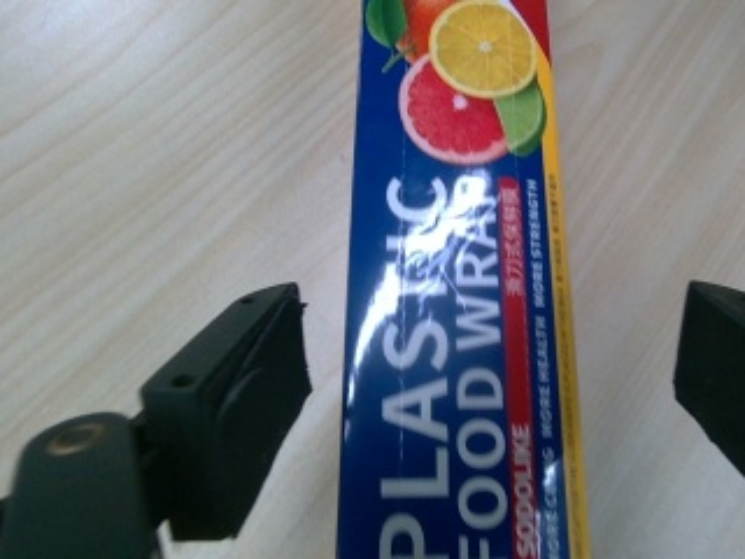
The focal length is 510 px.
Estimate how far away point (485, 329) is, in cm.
11.1
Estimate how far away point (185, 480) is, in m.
0.067
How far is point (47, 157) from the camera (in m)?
0.167
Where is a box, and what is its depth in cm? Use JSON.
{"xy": [462, 460], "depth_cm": 10.2}
